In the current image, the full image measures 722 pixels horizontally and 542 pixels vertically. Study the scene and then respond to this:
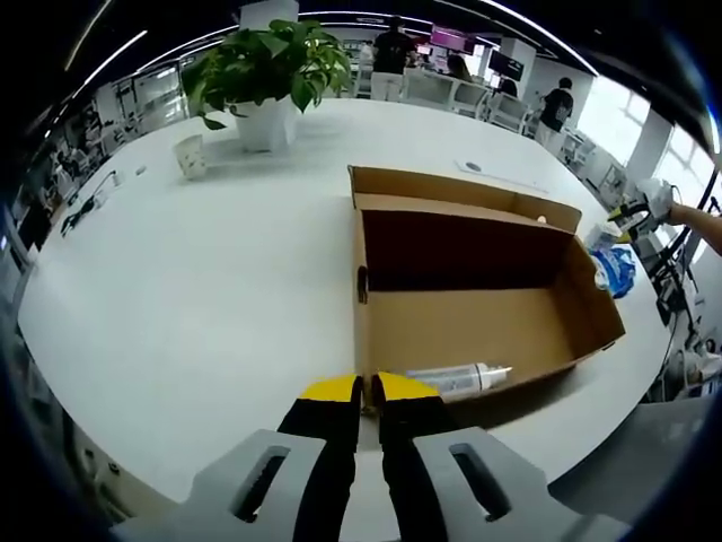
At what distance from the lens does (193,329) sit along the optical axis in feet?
0.66

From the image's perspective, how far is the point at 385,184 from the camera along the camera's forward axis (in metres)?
0.34

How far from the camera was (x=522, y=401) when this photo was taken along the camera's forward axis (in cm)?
18.4

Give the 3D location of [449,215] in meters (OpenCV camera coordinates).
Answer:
(0.072, -0.048, 0.201)

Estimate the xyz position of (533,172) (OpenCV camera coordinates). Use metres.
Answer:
(0.509, -0.300, 0.568)

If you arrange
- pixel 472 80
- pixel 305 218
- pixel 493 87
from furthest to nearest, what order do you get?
pixel 493 87
pixel 472 80
pixel 305 218

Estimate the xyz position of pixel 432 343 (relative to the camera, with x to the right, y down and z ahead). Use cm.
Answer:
(6.2, 7.3, 21.9)

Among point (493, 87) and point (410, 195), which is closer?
point (410, 195)

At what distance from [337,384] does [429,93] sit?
2.31 metres

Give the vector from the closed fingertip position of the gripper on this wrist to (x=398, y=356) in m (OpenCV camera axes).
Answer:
(0.030, 0.030, 0.084)

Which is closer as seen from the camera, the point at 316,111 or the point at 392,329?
the point at 392,329

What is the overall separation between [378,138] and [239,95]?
0.34 meters

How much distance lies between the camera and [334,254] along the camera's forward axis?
11.10 inches

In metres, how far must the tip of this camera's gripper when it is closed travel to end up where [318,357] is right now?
0.10

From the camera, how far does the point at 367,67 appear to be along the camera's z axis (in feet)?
6.75

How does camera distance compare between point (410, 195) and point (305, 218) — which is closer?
point (305, 218)

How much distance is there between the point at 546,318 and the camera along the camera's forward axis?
245 millimetres

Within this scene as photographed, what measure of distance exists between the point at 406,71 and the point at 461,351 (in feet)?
7.30

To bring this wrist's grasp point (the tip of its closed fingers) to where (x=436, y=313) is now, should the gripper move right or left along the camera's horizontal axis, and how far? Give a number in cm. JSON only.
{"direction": "right", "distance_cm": 7.2}

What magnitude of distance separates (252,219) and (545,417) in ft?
1.49

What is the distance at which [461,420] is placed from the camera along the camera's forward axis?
175mm

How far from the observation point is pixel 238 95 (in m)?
0.30

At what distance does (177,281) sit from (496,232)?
1.246 ft

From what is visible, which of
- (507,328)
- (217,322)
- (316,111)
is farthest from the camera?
(316,111)

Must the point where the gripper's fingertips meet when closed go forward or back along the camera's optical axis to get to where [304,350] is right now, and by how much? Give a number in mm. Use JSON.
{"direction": "forward", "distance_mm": 83}

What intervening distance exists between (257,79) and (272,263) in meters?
0.33

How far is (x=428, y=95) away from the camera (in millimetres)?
1674
